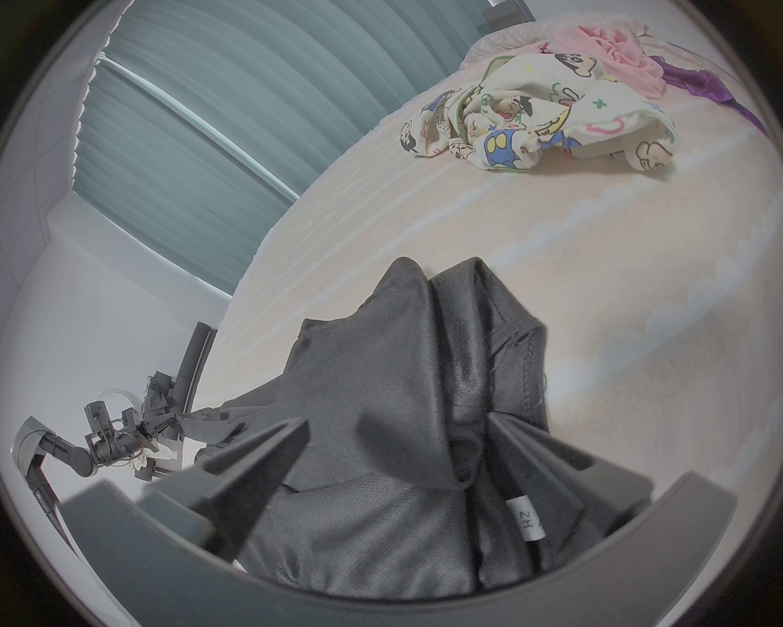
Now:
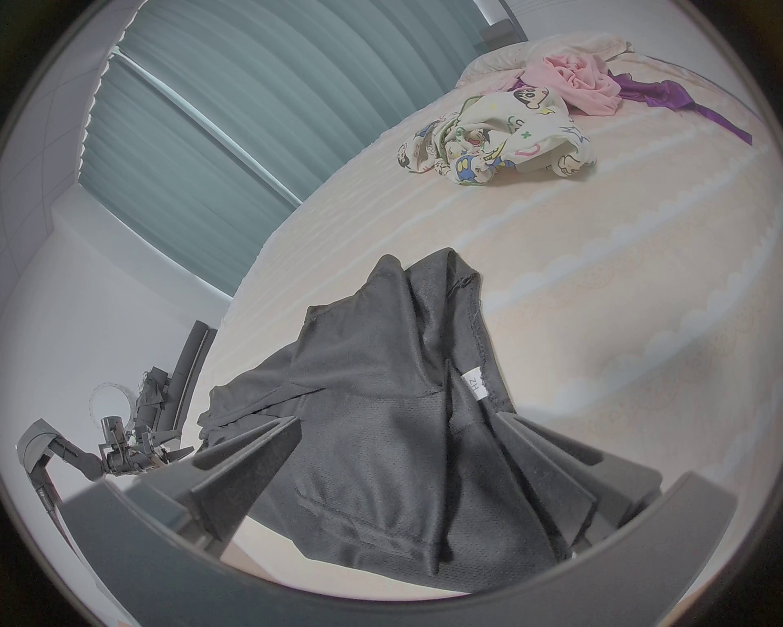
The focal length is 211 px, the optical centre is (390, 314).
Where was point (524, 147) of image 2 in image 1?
[600, 121]
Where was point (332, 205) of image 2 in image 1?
[327, 200]
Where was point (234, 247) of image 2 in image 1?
[232, 245]
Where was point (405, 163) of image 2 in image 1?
[410, 145]
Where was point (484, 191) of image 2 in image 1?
[527, 182]
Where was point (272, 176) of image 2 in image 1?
[267, 171]
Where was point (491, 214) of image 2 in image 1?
[547, 218]
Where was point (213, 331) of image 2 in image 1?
[214, 332]
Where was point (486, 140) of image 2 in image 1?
[524, 111]
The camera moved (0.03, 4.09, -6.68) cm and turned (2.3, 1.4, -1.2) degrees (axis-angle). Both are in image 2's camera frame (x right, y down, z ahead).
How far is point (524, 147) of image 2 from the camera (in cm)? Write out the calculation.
Same point in image 1: (600, 121)
Lens distortion: too large to triangulate
Depth ≈ 12.8 cm
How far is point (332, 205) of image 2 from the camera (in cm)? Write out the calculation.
Same point in image 1: (327, 200)
Lens distortion: too large to triangulate
Depth ≈ 57.0 cm
